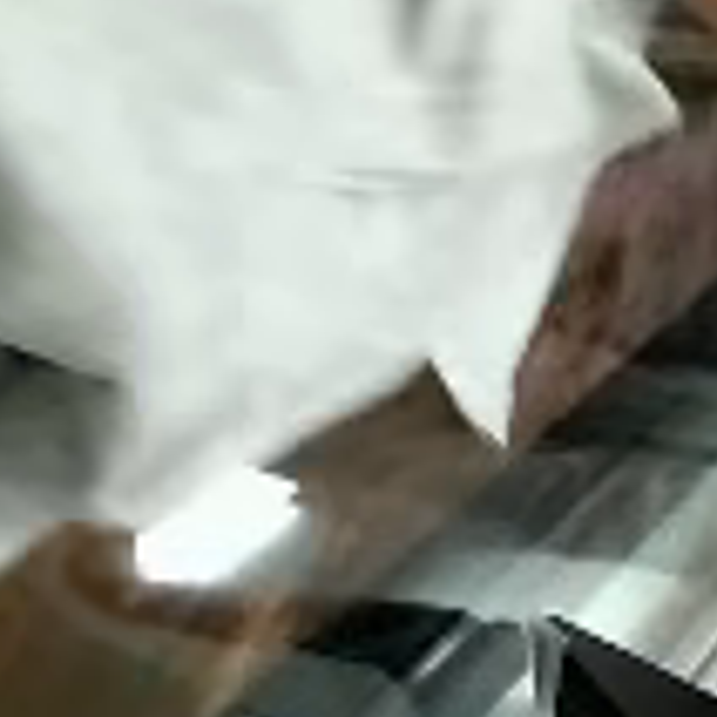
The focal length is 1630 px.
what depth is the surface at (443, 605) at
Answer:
54.9 cm
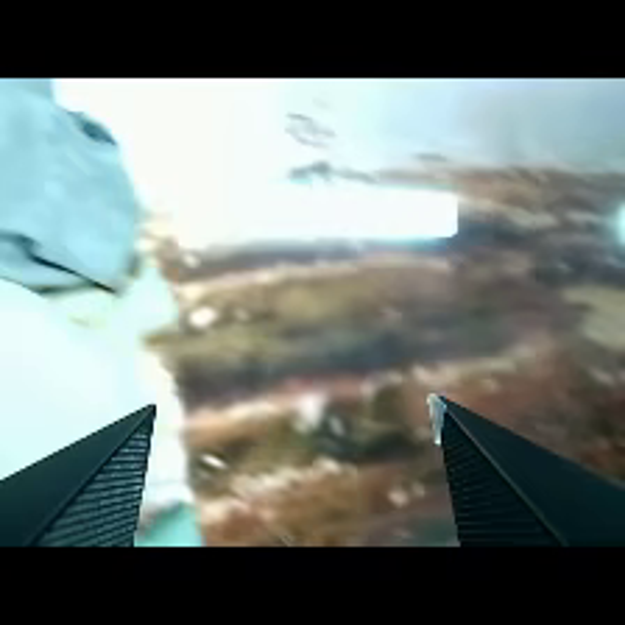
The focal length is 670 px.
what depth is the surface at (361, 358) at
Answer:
42.6 cm
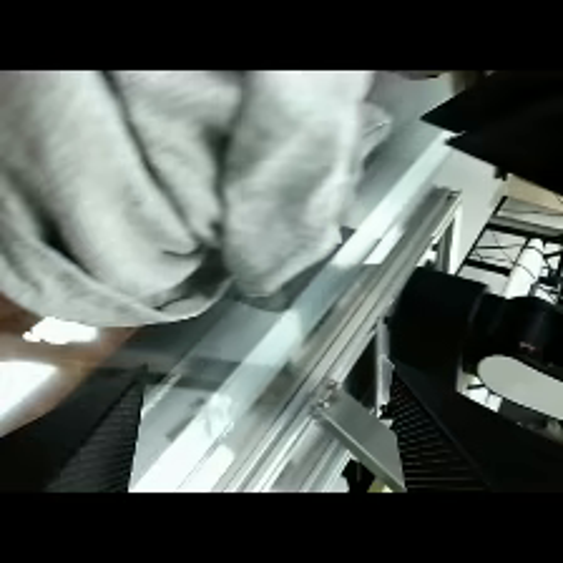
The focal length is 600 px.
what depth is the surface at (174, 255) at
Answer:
29.7 cm
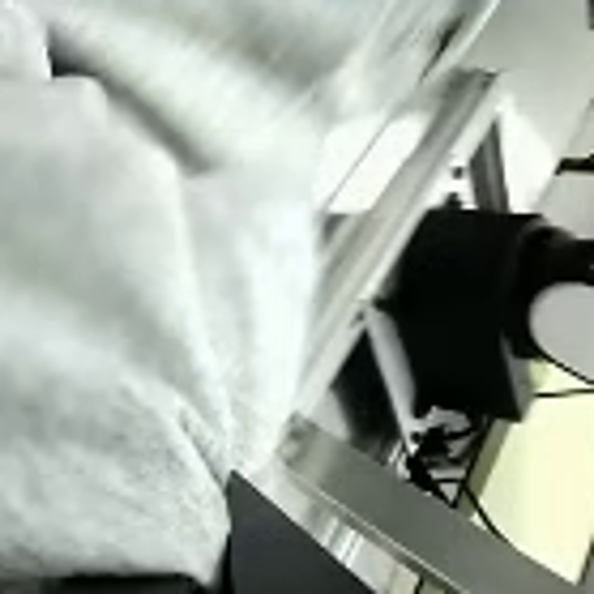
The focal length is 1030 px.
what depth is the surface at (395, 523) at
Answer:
49.0 cm
